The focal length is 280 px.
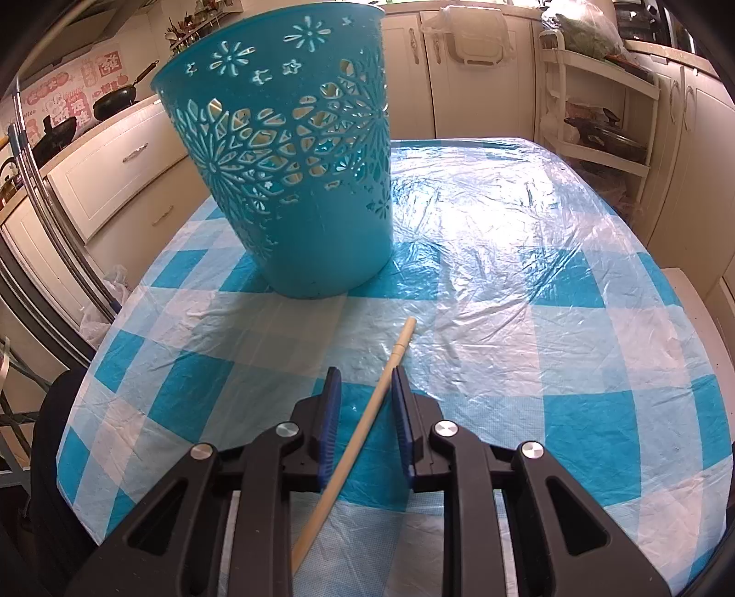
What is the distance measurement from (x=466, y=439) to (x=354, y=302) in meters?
0.111

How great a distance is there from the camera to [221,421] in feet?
0.416

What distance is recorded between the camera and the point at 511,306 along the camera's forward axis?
0.144 metres

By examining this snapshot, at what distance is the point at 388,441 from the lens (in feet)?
0.362

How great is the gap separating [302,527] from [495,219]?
233 millimetres

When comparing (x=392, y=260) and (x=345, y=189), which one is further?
(x=392, y=260)

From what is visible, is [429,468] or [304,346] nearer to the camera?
[429,468]

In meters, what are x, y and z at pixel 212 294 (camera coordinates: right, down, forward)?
(-0.124, -0.010, 0.201)

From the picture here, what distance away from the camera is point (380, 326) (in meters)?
0.154

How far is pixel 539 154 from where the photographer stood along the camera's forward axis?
0.895 feet

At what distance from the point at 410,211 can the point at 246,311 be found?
150 millimetres

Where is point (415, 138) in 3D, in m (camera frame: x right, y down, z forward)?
(0.174, -0.620, 0.893)

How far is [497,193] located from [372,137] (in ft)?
0.522

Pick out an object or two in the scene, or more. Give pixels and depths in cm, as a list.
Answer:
- checked bench (574, 322): 12.7 cm
- basket (294, 166): 10.7 cm

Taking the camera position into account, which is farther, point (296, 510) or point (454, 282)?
point (454, 282)

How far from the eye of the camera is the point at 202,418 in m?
0.129

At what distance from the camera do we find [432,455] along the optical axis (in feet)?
0.233

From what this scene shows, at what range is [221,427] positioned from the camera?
0.409 ft
